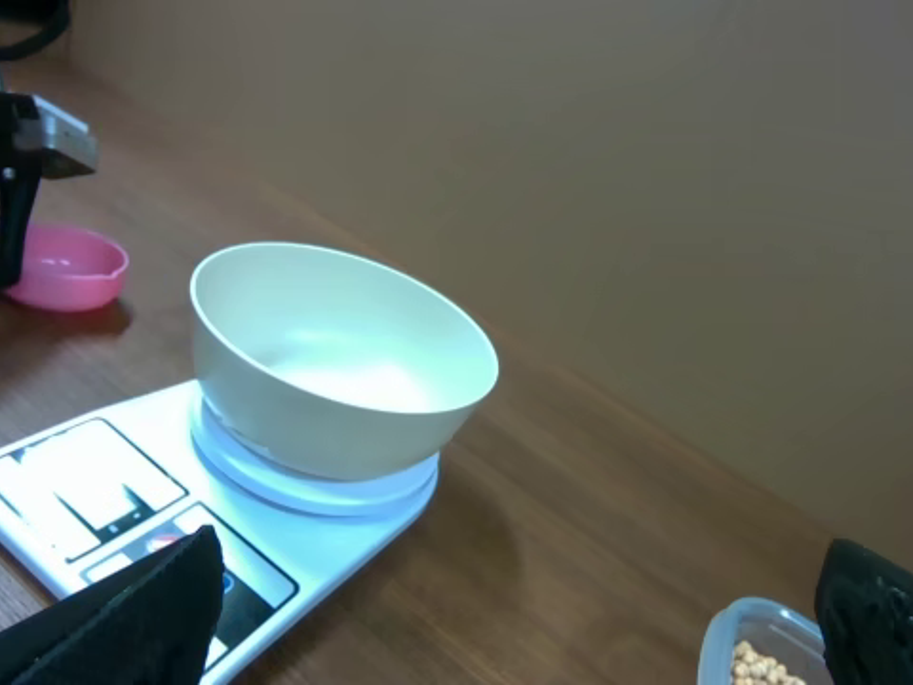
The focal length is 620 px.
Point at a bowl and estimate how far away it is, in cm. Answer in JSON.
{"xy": [349, 364], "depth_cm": 39.9}
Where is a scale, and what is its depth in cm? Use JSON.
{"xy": [113, 484], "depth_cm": 27.9}
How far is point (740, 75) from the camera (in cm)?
53.0
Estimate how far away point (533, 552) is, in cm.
39.1
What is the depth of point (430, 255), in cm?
70.1
